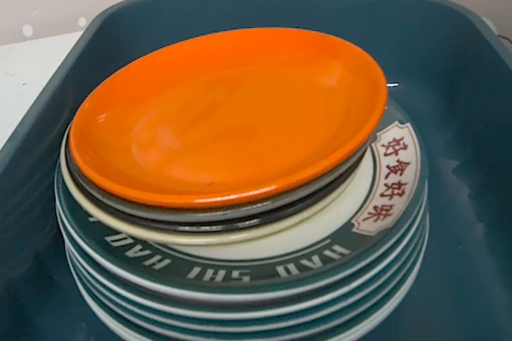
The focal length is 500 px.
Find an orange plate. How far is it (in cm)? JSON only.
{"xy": [226, 131], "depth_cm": 23.8}
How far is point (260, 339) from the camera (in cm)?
18.4
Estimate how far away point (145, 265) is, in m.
0.193
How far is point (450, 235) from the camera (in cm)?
26.3
